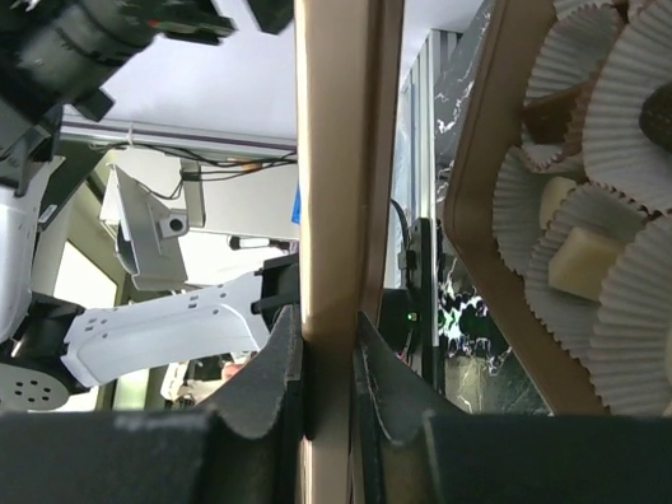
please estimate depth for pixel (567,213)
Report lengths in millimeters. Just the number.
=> 219
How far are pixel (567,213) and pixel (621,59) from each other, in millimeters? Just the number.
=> 65
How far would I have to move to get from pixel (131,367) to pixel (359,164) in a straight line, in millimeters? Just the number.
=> 443
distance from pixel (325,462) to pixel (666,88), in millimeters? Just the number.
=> 175
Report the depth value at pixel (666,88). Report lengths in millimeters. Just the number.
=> 178
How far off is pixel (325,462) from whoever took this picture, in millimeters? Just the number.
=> 123
